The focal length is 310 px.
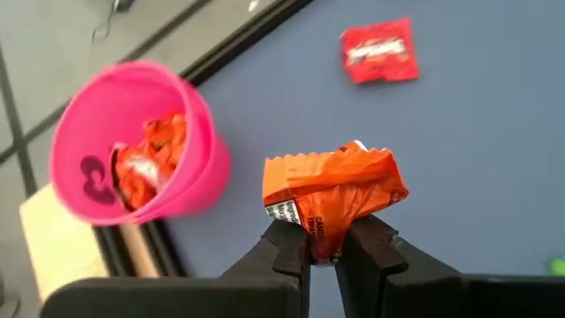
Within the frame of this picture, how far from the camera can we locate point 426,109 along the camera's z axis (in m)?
0.318

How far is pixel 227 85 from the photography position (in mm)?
393

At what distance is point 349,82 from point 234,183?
171 millimetres

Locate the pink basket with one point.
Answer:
(134, 141)

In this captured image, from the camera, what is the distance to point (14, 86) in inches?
73.59

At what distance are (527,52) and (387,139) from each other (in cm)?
16.1

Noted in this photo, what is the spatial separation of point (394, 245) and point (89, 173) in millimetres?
328

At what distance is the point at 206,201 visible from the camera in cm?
33.7

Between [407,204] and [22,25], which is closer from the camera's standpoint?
[407,204]

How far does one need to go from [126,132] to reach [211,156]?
5.09 inches

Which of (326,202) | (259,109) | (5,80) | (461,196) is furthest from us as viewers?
(5,80)

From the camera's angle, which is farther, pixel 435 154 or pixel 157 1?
pixel 157 1

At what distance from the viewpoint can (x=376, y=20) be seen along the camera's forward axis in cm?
36.1

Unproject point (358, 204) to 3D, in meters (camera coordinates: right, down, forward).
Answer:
(0.021, 0.012, 0.085)

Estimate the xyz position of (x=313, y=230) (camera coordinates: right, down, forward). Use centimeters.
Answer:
(0.9, 1.9, 8.5)

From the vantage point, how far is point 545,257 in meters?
0.257

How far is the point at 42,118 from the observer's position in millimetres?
1730

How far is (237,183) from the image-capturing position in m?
0.353
